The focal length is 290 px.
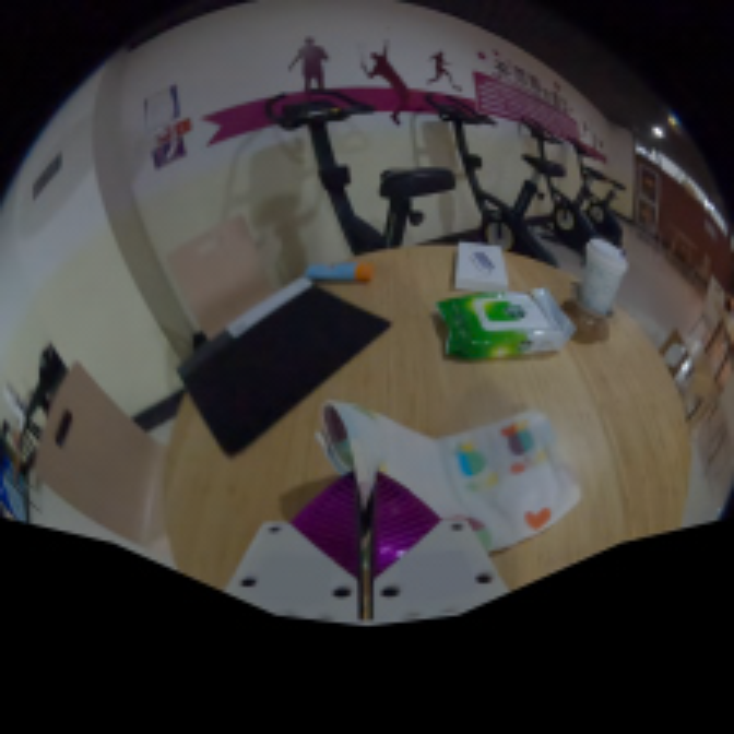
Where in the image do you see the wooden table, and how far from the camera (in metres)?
(411, 388), 0.379 metres

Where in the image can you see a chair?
[86, 434]

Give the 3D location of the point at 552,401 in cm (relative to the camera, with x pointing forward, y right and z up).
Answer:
(33.1, 25.2, -4.8)

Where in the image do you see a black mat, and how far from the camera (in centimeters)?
(283, 362), 43.6 centimeters

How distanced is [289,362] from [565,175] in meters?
1.98

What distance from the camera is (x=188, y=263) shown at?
3.094 feet

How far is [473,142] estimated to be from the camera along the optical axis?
180.2cm

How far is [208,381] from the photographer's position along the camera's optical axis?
1.378 feet

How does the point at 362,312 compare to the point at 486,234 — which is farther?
the point at 486,234

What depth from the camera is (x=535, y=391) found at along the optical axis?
1.138 feet

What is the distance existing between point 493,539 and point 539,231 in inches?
141.69

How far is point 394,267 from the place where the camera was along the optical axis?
0.62m

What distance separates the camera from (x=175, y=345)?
131.1 cm

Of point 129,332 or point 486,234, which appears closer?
point 129,332

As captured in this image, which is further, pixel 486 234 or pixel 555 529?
pixel 486 234

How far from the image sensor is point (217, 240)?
0.99 metres

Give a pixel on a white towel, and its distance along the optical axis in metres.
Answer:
(512, 470), 0.264 metres

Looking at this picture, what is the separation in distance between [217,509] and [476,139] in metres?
2.89

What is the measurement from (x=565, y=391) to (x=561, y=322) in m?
0.11

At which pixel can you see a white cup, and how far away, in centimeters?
(604, 283), 34.7 centimeters

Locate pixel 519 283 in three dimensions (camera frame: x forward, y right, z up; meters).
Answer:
(0.530, 0.322, 0.175)

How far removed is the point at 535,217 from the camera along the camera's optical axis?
2699 mm
